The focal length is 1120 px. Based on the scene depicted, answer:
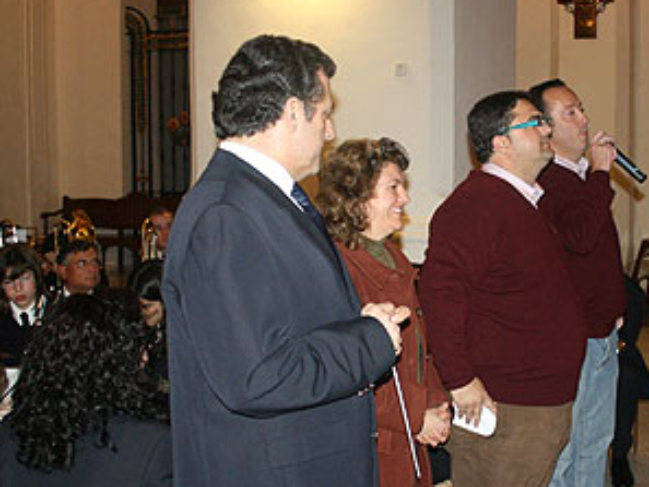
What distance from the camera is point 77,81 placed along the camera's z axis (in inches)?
487

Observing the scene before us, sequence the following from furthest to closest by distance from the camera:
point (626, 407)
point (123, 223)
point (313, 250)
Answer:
point (123, 223), point (626, 407), point (313, 250)

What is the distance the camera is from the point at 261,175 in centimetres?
212

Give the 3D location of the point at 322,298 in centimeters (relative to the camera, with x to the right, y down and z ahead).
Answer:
(0, 10, 213)

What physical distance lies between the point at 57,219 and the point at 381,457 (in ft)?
33.1

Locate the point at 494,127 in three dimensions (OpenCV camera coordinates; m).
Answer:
(0.49, -0.33, 3.19)

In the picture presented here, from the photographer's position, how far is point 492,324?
3133mm

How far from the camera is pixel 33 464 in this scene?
2.26 m

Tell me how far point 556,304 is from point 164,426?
1.30m

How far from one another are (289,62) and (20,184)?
10523 mm

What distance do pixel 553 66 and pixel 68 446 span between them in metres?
8.33

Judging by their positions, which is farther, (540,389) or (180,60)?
(180,60)

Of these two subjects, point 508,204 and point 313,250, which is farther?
point 508,204

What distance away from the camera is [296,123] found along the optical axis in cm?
216

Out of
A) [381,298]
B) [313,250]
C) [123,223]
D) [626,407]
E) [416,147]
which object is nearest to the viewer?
[313,250]

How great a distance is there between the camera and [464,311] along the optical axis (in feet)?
10.0

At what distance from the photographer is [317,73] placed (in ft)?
7.23

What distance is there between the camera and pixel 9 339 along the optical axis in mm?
4219

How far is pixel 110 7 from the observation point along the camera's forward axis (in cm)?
1210

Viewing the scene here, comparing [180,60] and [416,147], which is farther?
[180,60]

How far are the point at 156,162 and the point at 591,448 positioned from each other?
32.1 feet

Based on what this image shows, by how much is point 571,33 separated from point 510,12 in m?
3.76

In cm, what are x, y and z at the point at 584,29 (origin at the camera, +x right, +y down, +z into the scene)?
(230, -190, 980)
